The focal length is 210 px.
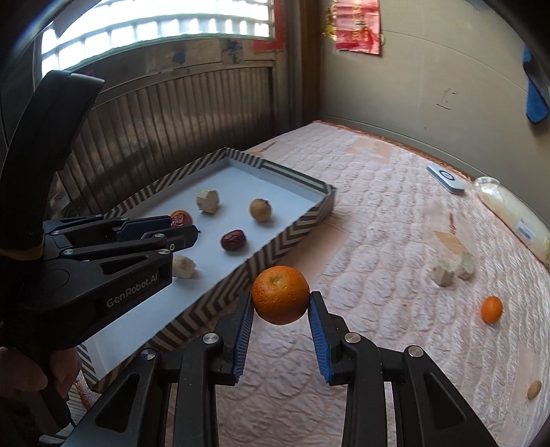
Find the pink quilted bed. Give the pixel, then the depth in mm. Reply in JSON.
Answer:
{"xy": [377, 224], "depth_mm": 249}

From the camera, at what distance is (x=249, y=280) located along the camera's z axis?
188 mm

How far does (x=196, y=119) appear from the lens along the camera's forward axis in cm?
40.5

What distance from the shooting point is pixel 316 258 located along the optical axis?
214mm

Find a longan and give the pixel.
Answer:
(534, 389)

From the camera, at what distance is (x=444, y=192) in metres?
0.31

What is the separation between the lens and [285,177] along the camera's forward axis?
28.9 cm

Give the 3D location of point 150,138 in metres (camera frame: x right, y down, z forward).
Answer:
(-0.258, -0.215, 0.336)

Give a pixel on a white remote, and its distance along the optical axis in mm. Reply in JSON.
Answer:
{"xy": [445, 178], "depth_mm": 321}

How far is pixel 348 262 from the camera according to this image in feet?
0.69

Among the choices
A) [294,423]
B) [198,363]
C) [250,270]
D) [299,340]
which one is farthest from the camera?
[250,270]

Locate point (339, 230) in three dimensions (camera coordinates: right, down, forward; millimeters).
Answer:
(74, -17, 242)

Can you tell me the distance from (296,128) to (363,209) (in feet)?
1.95

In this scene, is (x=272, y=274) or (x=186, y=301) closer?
(x=272, y=274)

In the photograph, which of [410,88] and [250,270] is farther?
[410,88]

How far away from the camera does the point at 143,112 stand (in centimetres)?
29.4

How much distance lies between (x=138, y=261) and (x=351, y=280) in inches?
7.02

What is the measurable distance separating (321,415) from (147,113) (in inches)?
20.25

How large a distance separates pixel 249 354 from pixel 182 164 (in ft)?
1.45

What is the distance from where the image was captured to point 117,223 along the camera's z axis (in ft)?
0.42
